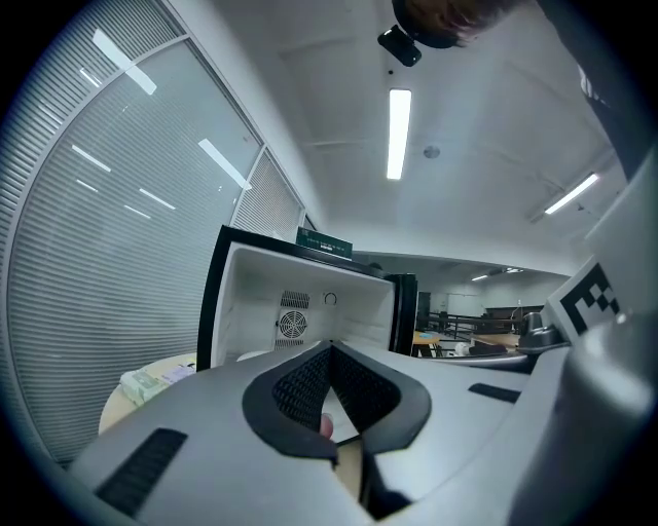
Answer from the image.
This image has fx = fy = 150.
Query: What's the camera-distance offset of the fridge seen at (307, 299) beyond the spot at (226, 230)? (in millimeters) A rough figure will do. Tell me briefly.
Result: It's 269 mm deeper.
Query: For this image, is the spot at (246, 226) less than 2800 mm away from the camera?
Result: Yes
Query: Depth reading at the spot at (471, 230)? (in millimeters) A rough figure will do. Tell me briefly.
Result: Looks like 2281 mm.
